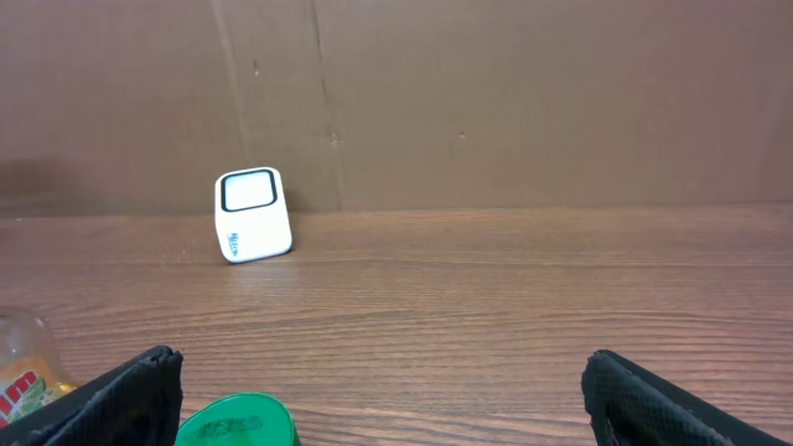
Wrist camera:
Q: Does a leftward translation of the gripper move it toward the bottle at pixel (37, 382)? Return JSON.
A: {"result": true}
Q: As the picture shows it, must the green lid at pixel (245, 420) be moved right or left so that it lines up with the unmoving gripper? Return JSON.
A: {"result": "right"}
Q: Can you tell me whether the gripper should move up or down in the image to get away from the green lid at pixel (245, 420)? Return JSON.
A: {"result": "up"}
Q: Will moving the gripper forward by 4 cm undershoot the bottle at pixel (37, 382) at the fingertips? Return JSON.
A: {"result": true}
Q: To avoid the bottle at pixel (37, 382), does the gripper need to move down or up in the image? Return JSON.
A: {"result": "up"}
